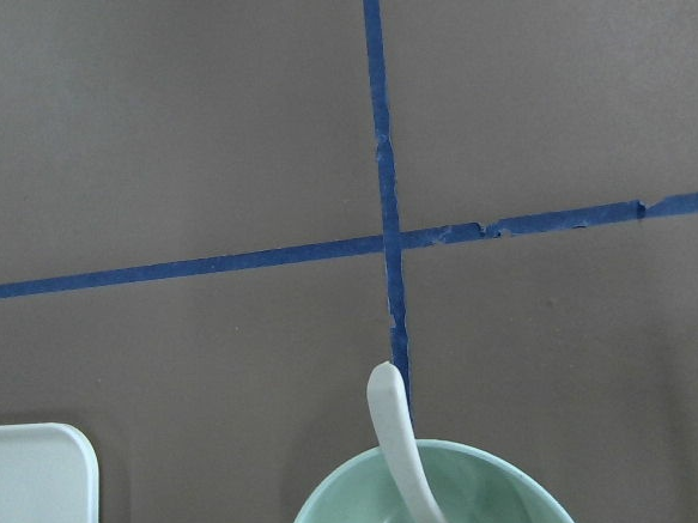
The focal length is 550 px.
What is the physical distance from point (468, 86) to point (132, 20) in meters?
0.250

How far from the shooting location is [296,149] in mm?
340

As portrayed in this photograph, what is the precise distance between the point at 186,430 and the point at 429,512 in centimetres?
15.4

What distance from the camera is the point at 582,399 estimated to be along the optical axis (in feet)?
0.880

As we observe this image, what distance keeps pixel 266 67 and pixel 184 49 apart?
0.216 feet

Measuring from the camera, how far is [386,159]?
1.052ft

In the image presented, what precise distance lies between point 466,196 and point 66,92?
0.994 ft

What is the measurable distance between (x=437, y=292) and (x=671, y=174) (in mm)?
130

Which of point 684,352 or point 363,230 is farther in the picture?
point 363,230

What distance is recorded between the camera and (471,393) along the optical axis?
0.285 metres

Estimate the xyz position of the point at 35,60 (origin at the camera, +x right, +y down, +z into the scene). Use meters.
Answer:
(-0.237, -0.152, 0.424)

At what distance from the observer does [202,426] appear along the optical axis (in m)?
0.331

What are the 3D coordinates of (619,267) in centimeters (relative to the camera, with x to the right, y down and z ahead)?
(13.5, 0.3, 27.2)

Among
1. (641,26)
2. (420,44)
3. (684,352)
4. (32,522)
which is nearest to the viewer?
(684,352)

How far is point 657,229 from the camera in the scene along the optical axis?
0.885 ft

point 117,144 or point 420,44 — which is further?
point 117,144

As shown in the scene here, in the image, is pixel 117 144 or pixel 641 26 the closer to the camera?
pixel 641 26

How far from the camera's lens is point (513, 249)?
0.290m

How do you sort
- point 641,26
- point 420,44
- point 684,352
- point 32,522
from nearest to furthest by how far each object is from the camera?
1. point 684,352
2. point 641,26
3. point 420,44
4. point 32,522

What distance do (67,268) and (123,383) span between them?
9.3cm

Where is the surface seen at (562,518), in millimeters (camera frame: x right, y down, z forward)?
(83, 100, 212)

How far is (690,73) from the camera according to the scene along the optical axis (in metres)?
0.276

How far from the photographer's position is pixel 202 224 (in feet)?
1.159
